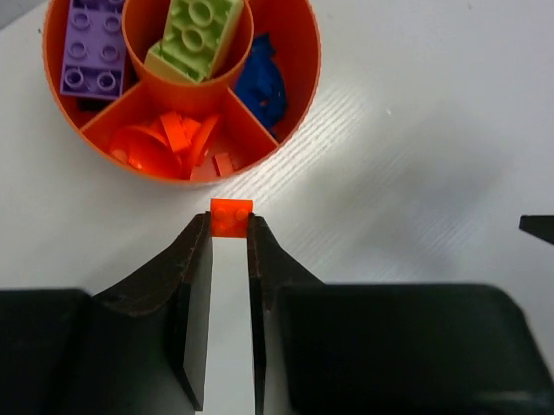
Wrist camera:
> If the purple brick at (94, 38) were knocked straight sideways toward the closer of the photo's left and right edges, which edge would it head for, left or right?
left
> Which way would you flick the purple brick at (94, 38), left or right from the camera's view, to shrink its gap to the green brick at (196, 23)?
right
